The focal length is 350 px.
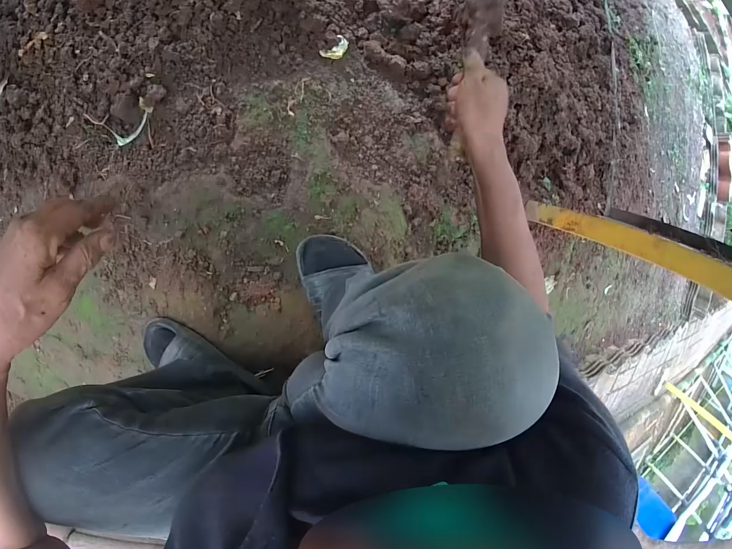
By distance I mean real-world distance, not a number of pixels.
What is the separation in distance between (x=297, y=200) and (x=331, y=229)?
0.066 meters

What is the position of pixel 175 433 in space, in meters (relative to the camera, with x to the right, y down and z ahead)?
(-0.173, 0.150, 0.263)

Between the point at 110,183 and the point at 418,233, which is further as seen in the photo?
the point at 418,233

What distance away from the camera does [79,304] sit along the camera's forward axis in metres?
0.411

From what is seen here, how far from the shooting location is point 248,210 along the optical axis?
46.1 cm

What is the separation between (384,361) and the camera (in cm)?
17.9

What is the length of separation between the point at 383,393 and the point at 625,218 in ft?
2.525

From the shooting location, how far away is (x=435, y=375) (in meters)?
0.149

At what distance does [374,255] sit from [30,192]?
1.841ft

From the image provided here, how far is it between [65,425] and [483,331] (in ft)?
0.998

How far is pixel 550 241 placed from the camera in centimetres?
64.8

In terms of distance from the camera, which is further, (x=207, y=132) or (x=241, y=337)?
(x=241, y=337)

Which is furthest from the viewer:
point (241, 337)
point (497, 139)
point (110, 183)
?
point (241, 337)

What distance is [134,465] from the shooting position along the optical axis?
21.1 cm

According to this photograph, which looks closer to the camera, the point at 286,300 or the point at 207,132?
the point at 207,132

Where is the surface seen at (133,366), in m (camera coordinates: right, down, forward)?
(-0.391, 0.158, 0.477)

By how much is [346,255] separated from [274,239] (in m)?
0.107

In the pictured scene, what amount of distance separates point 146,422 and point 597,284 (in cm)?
98.9

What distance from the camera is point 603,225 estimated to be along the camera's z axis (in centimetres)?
42.1

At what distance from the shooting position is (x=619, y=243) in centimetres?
40.3

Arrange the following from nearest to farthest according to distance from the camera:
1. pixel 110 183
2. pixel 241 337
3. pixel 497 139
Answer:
pixel 497 139 → pixel 110 183 → pixel 241 337

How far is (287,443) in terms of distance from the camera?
0.657 ft

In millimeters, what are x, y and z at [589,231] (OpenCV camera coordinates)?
(345, -66, 447)
